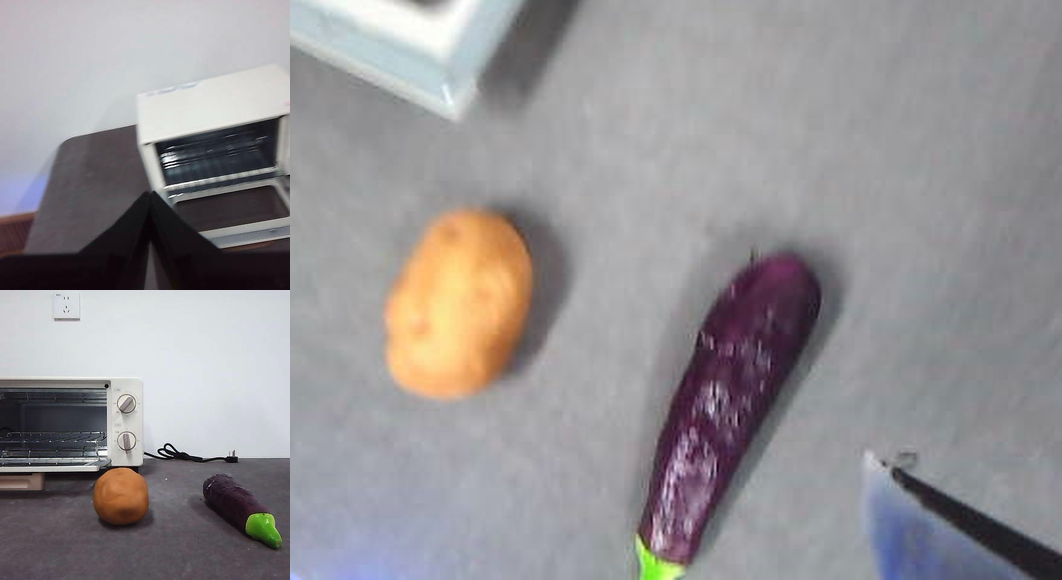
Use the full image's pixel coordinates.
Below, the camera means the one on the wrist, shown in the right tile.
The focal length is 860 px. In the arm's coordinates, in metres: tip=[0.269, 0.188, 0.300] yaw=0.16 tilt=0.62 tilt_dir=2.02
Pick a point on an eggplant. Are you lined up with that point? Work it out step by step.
Eggplant: at (729, 400)
Going straight down, the gripper lands at: (685, 502)
Gap right in the image: about 0.020 m
Gap up in the image: about 0.043 m
Image right, in the arm's axes = (cos(yaw), sin(yaw)) = (cos(0.16), sin(0.16)) = (0.987, 0.159)
Image up, in the arm's axes = (-sin(yaw), cos(yaw)) = (-0.159, 0.987)
Move = gap right * image right + gap up * image up = 0.020 * (0.987, 0.159) + 0.043 * (-0.159, 0.987) = (0.013, 0.046) m
Goal = tip + move = (0.269, 0.188) + (0.013, 0.046) = (0.282, 0.234) m
Length of the move = sqrt(0.013^2 + 0.046^2) = 0.048 m
Lined up (within 0.02 m)? 0.048 >= 0.02, so no
